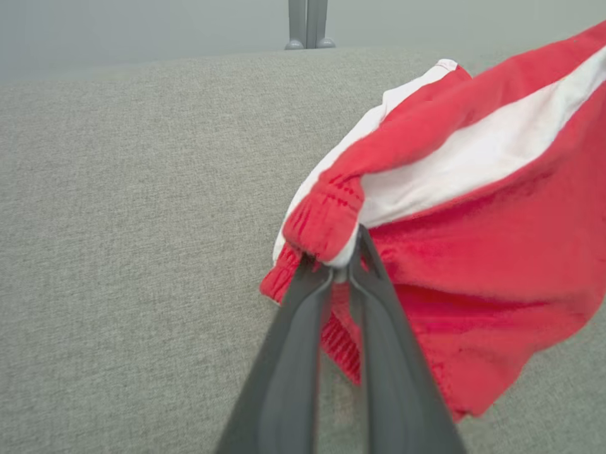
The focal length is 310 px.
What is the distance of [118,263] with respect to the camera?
18.4cm

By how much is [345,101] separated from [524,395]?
252 mm

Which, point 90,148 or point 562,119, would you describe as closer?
point 562,119

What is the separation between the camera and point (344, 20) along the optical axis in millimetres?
603

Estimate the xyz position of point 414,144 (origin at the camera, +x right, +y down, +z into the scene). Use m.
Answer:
(0.041, -0.030, 0.108)

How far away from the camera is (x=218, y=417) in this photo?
14.7 centimetres

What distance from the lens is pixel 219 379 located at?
0.15 metres

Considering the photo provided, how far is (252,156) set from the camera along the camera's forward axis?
0.23 metres

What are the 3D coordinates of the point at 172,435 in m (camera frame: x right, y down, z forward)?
(-0.058, 0.093, 0.143)

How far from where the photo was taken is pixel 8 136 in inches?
9.67

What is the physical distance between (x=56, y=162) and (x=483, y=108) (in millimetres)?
273

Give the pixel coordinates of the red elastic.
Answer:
(322, 221)

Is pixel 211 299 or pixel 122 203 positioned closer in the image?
pixel 211 299

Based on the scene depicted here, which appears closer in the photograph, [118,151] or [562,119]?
[562,119]

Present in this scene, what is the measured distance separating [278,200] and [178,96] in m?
0.15

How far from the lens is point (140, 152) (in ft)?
0.76

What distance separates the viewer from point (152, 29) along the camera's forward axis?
1.798 feet

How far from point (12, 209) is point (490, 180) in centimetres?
27.6
